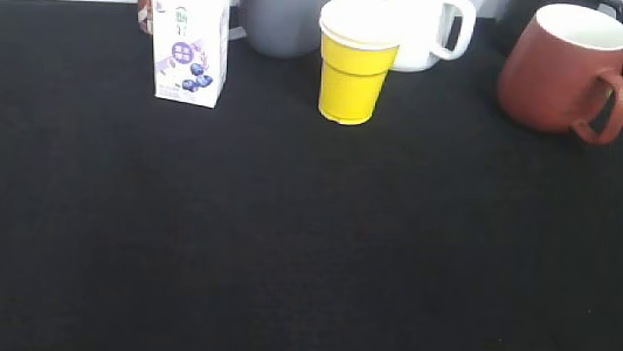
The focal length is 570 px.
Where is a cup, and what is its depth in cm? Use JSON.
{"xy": [351, 76], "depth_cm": 46.9}
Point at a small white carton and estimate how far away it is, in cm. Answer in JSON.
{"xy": [191, 26], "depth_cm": 46.2}
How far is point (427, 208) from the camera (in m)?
0.432
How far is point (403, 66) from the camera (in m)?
0.559
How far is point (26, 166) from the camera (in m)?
0.438
